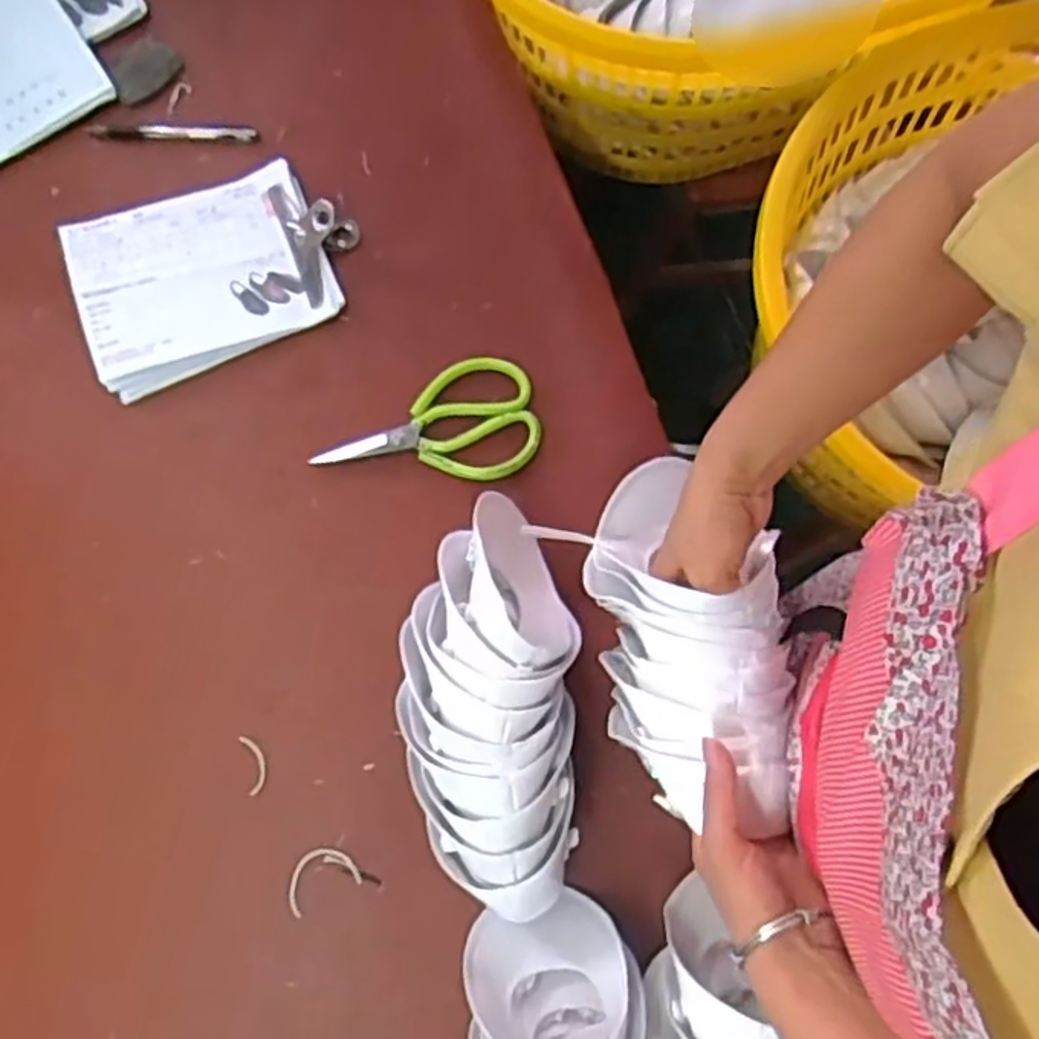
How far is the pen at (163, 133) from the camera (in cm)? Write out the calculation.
Edges: (88, 132), (260, 135)
True span across the view ≈ 15.6 cm
Apparent span = sqrt((260 - 88)^2 + (135 - 132)^2) = 172 px
Focal length ≈ 900 px
Depth = focal length * true span / apparent span = 900 * 15.6 / 172 = 81.6 cm
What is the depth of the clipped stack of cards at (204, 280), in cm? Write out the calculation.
Edges: (78, 315), (352, 229)
True span across the view ≈ 24.7 cm
Apparent span = sqrt((352 - 78)^2 + (315 - 229)^2) = 287 px
Depth = focal length * true span / apparent span = 900 * 24.7 / 287 = 77.5 cm
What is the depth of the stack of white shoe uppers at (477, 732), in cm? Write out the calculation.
Edges: (492, 490), (487, 908)
True span across the view ≈ 31.1 cm
Apparent span = sqrt((492 - 487)^2 + (908 - 490)^2) = 418 px
Depth = focal length * true span / apparent span = 900 * 31.1 / 418 = 67.0 cm
